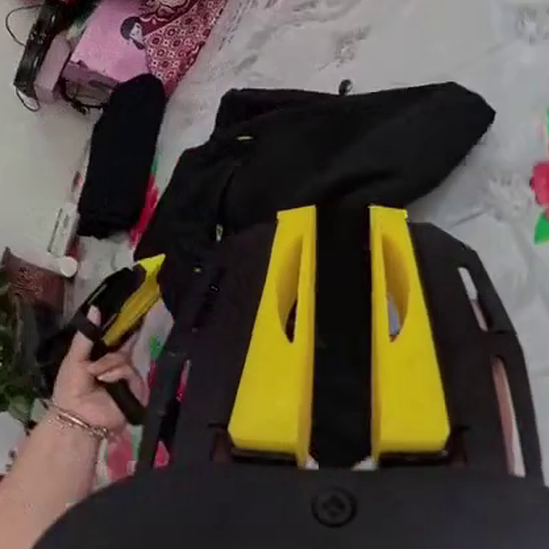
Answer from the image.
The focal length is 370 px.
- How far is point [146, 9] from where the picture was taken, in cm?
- That's 60.1 centimeters.
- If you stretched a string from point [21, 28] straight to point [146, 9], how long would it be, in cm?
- Just about 51.7 centimeters.
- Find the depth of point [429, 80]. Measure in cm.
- Close to 25.8 centimeters.
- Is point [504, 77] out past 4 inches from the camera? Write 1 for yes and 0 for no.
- 1
